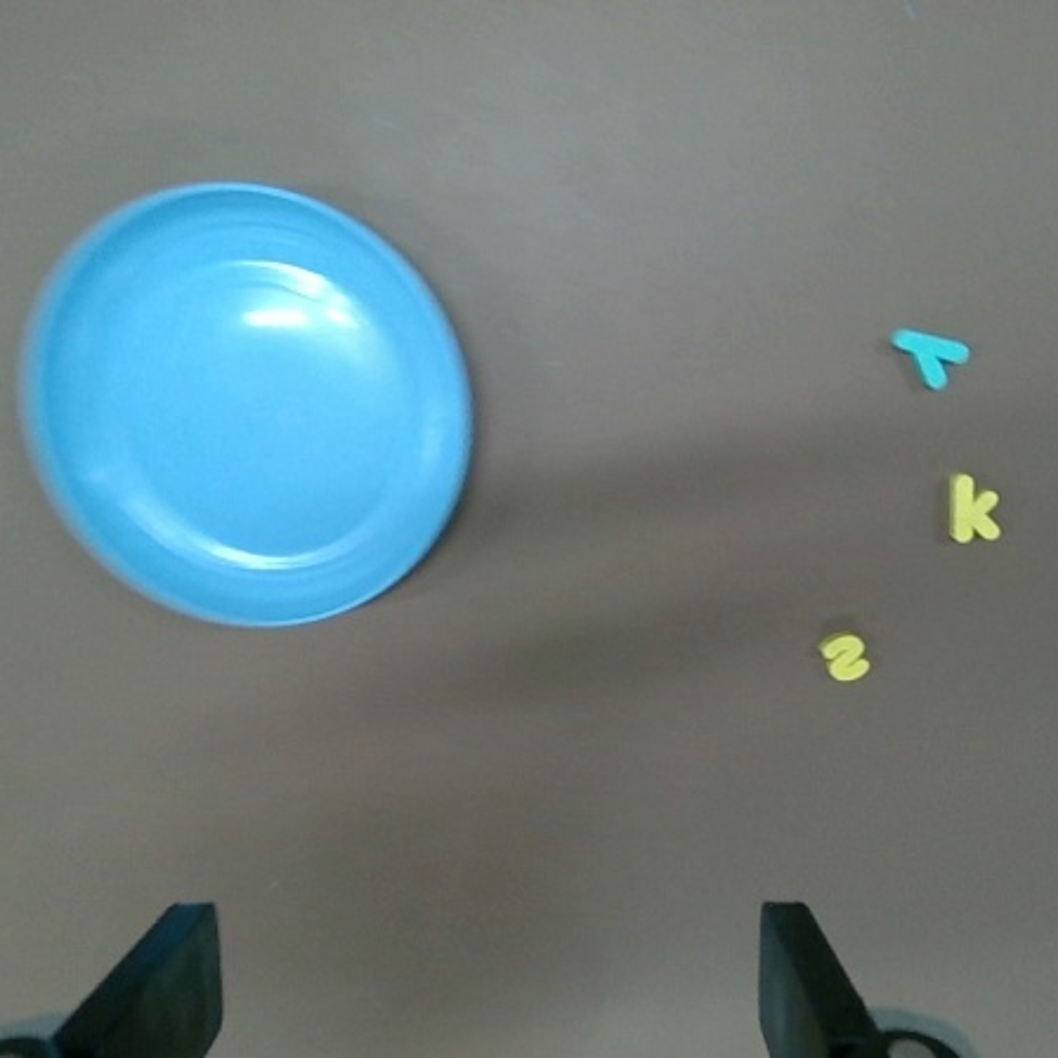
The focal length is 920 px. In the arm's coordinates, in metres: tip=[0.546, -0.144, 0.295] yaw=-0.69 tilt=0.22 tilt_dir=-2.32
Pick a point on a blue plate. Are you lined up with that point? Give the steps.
Blue plate: at (246, 390)
Where the gripper would land: (535, 520)
Gap right in the picture ≈ -0.133 m
Gap up in the picture ≈ 0.067 m
Picture right, in the arm's axes = (cos(yaw), sin(yaw)) = (cos(-0.69), sin(-0.69)) = (0.771, -0.637)
Picture up, in the arm's axes = (-sin(yaw), cos(yaw)) = (0.637, 0.771)
Move = gap right × picture right + gap up × picture up = -0.133 × (0.771, -0.637) + 0.067 × (0.637, 0.771) = (-0.060, 0.136) m
Goal = tip + move = (0.546, -0.144) + (-0.060, 0.136) = (0.486, -0.008) m
Distance to move = √((-0.060)² + 0.136²) = 0.149 m
Lined up (within 0.02 m)? 0.149 ≥ 0.02, so no
